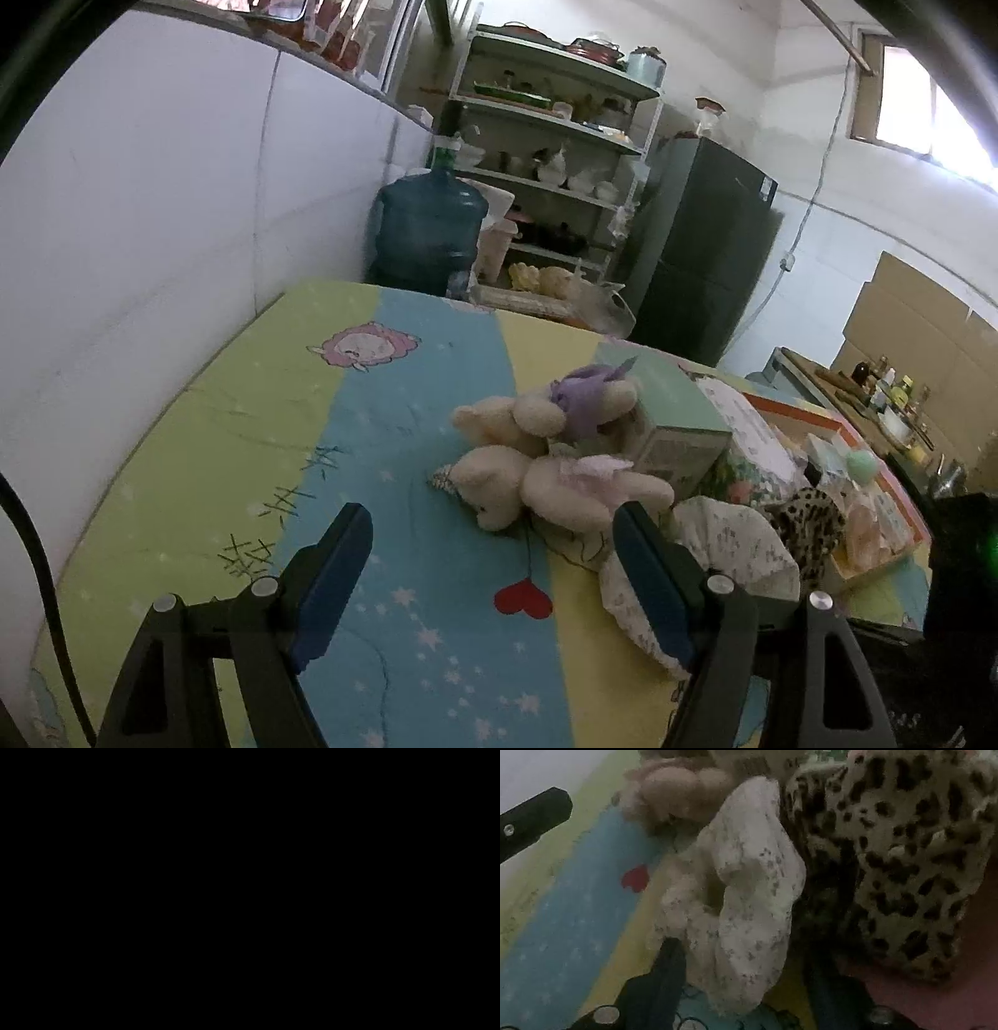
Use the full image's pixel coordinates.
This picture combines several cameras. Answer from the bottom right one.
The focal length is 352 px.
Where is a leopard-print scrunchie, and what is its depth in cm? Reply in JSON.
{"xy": [896, 848], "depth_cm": 8.8}
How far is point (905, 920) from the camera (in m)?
0.093
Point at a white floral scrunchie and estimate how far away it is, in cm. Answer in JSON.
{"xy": [743, 888], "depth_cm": 11.6}
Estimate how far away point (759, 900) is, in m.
0.108
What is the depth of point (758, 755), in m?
0.180
